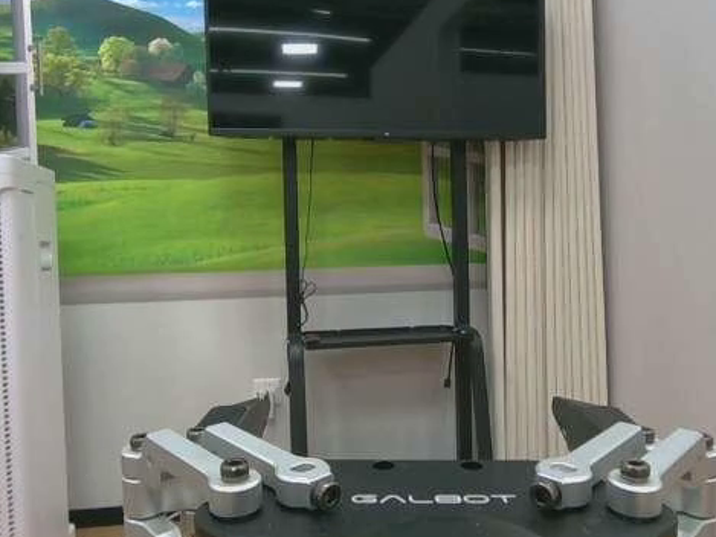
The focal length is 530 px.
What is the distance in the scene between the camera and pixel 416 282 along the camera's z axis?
1512 millimetres

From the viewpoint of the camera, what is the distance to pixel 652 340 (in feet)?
4.307

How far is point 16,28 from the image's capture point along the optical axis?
54.55 inches

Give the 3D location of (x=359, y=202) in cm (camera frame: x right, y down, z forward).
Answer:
(0.6, -18.9, 148.8)

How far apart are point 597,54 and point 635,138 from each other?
31.0 centimetres

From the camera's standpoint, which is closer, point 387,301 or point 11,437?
point 11,437

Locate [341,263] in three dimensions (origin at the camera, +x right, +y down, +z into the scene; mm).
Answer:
(-45, -16, 1489)

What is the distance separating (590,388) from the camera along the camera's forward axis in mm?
1463

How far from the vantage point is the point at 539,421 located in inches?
57.09

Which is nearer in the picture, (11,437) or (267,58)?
(11,437)

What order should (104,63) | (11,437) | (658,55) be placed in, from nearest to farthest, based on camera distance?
(11,437) < (658,55) < (104,63)

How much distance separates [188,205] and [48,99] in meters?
0.445

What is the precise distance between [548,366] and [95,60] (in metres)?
1.484

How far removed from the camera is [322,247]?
1.482 metres

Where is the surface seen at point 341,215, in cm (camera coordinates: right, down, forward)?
(-4.5, -14.9, 148.4)

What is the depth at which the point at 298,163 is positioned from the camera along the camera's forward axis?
4.798 ft

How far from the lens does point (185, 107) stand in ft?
4.697

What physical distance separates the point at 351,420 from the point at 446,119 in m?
0.868

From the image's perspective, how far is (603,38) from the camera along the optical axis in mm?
1455

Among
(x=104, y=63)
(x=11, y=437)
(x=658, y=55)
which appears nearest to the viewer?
(x=11, y=437)

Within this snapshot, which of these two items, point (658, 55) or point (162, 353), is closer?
point (658, 55)

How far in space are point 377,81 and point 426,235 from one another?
453 millimetres

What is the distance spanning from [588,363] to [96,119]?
4.934 ft
